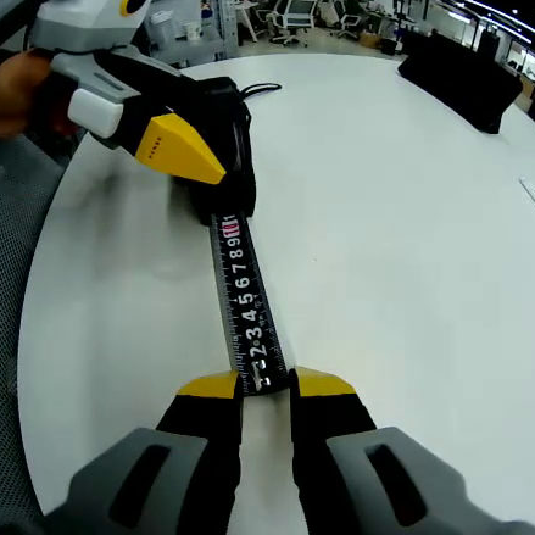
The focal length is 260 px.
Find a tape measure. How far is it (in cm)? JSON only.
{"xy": [255, 349], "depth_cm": 11.7}
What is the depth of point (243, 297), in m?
0.133
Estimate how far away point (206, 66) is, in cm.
40.8
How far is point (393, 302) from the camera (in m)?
0.143
